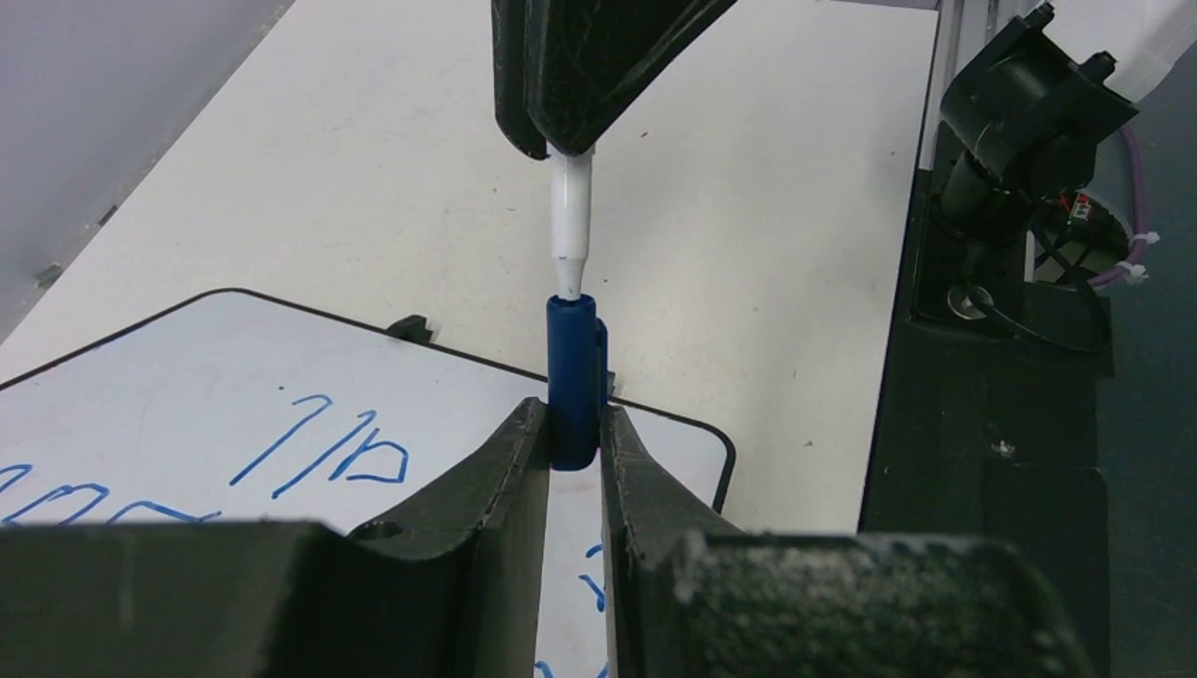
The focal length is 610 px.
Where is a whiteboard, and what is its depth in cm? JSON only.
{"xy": [247, 410], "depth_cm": 36.1}
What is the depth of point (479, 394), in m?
0.393
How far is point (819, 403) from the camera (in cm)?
41.3
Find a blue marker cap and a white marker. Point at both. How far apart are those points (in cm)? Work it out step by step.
Blue marker cap: at (575, 325), depth ≈ 13.5 cm
White marker: at (570, 168), depth ≈ 11.9 cm
Offset in the image plane ≈ 3.0 cm
Depth offset = 13.5 − 11.9 = 1.6 cm
Total distance = √(offset in the image plane² + depth offset²) = √(3.0² + 1.6²) = 3.4 cm
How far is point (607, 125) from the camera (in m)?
0.114
